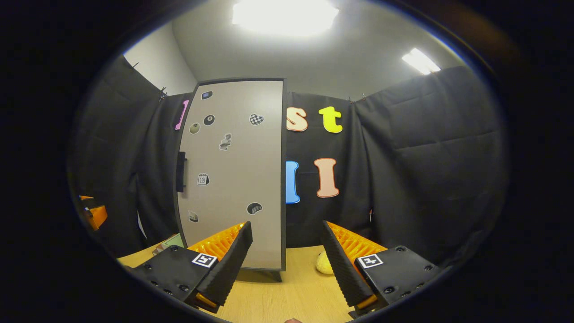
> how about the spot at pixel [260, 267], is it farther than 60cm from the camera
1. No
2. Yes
1
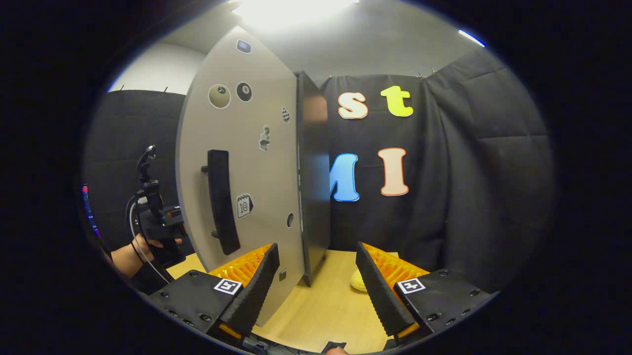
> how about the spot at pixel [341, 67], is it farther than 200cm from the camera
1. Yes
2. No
2
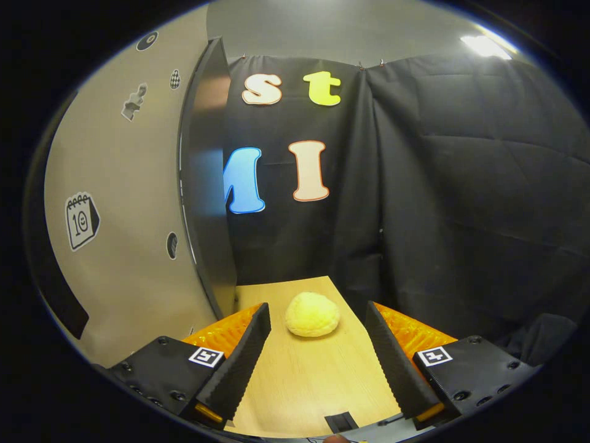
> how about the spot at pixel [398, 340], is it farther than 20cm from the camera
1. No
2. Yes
1
